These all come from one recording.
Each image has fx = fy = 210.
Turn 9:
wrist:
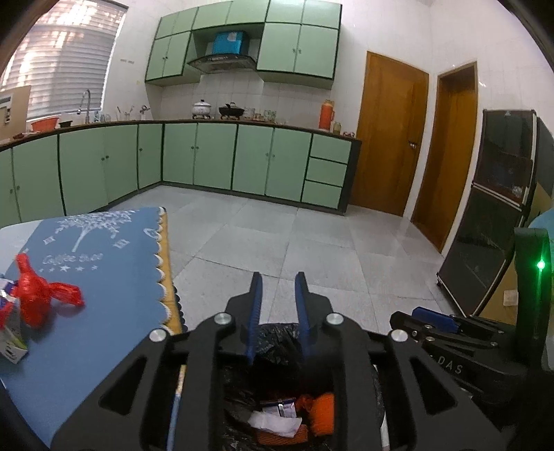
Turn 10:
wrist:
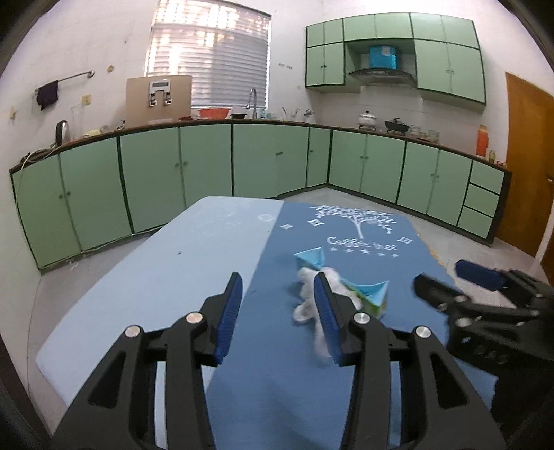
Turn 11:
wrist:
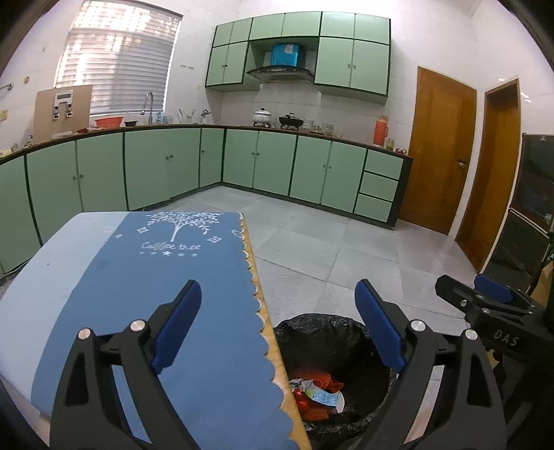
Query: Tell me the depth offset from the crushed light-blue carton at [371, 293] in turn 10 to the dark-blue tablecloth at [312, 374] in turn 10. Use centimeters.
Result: -3
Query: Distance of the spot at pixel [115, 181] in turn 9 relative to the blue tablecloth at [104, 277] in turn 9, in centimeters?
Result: 192
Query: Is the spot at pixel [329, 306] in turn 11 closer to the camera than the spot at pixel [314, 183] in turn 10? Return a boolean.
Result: True
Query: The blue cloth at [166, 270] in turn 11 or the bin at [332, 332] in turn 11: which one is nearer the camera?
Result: blue cloth
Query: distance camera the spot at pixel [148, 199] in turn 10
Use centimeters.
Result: 127
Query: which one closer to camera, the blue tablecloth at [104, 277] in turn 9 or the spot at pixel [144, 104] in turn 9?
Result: blue tablecloth at [104, 277] in turn 9
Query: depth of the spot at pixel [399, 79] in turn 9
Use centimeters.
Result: 187
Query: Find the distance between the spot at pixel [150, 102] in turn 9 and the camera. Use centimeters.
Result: 216
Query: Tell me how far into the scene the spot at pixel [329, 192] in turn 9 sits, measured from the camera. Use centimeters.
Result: 204
